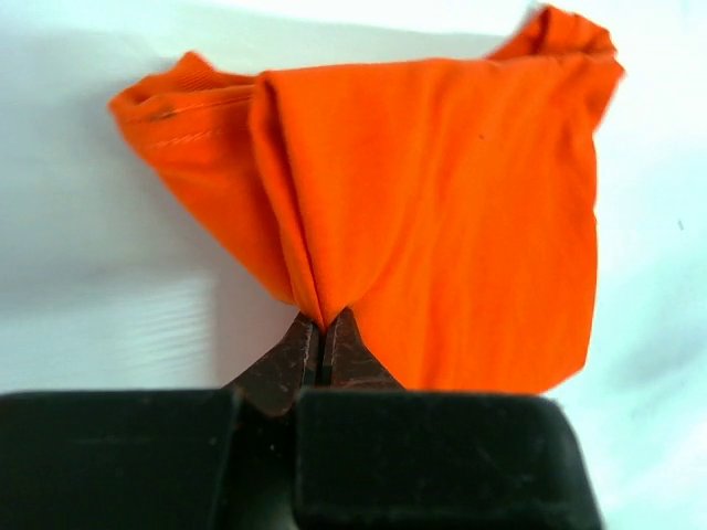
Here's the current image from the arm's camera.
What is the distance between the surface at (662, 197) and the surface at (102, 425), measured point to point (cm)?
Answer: 39.8 centimeters
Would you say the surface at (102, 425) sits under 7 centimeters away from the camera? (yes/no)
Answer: yes
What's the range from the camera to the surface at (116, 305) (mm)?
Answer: 174 millimeters
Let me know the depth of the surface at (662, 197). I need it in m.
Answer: 0.327 meters
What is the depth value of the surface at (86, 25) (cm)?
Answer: 14.5 centimeters
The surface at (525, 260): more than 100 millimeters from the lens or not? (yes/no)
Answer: yes
